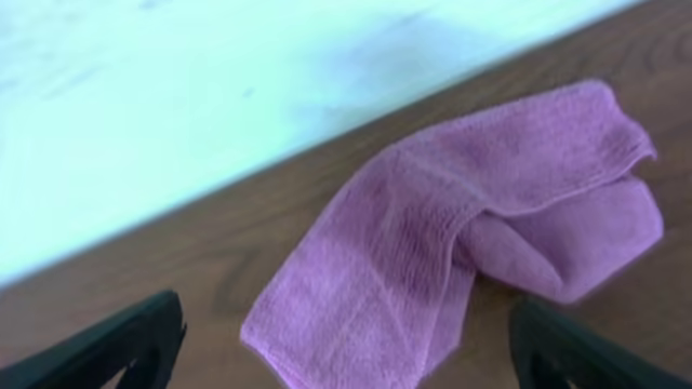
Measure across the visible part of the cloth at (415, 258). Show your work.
True span ≈ 27.3 cm
Edge pixels: (251, 347), (646, 135)
Span in the image = √((646 - 251)² + (347 - 135)²) = 448 px
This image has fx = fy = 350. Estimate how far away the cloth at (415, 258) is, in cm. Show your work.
Depth = focal length · true span / span in the image = 350 · 27.3 / 448 = 21.3 cm
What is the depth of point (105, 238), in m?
0.299
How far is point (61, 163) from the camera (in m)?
0.244
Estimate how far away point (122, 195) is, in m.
0.278
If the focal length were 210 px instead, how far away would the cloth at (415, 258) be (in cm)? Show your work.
Depth = focal length · true span / span in the image = 210 · 27.3 / 448 = 12.8 cm
